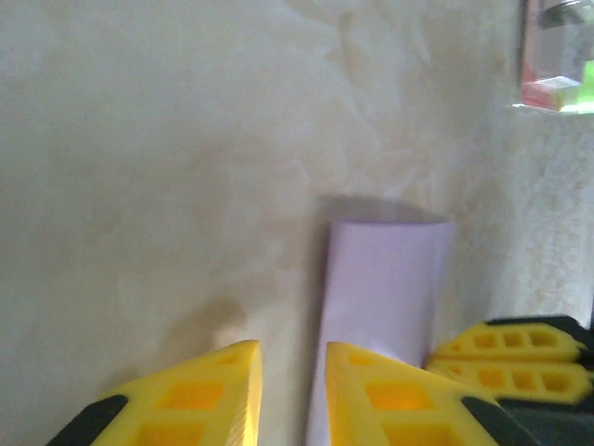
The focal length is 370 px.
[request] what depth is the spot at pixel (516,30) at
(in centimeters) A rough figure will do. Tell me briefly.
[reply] The range from the camera to the spot at pixel (516,30) is 21 centimeters.
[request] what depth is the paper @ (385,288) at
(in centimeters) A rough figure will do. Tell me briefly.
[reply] The range from the camera to the paper @ (385,288) is 15 centimeters.
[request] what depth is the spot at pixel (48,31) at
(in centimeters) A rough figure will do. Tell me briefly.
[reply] The range from the camera to the spot at pixel (48,31) is 7 centimeters.
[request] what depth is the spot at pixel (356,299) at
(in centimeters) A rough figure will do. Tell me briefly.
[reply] The range from the camera to the spot at pixel (356,299) is 14 centimeters.
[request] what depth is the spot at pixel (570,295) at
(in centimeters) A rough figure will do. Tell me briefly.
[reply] The range from the camera to the spot at pixel (570,295) is 40 centimeters.
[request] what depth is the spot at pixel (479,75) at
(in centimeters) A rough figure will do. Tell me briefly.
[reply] The range from the camera to the spot at pixel (479,75) is 19 centimeters.
